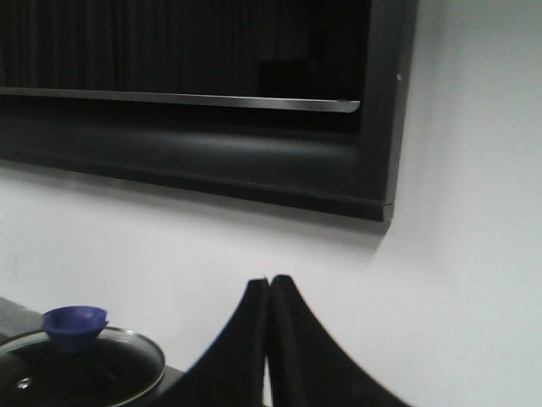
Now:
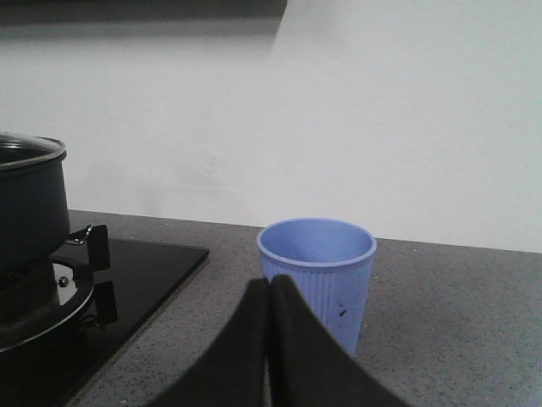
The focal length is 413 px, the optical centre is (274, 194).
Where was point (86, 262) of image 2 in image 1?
out of view
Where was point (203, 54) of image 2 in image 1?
[303, 252]
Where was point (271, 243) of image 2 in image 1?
out of view
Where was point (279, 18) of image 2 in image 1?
[380, 237]
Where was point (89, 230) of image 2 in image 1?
out of view
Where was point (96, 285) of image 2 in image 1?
out of view
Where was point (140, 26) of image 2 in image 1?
[251, 217]
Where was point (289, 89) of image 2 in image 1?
[384, 302]
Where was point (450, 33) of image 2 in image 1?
out of view
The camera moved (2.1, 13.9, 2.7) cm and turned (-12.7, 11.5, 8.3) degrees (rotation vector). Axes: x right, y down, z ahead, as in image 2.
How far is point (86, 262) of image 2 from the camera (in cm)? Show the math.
Match in image 1: out of view, so can't triangulate
Depth by eye ≈ 45.6 cm
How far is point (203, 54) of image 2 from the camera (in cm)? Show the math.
Match in image 1: (303, 252)
Lens distortion: small
Corrected for the turn = (303, 252) rotated by (12.7, -11.5, -8.3) degrees = (221, 161)
Parallax in y = 161 - 54 = 107 px
Pixels from centre = 161 - 194 = -33 px
Depth = (focal length × move down - pixels from centre × move ahead) / parallax = (413 × 13.9 - (-33) × 2.7) / 107 = (5740.7 - (-89.1)) / 107 = 5829.8 / 107 = 54.5 cm
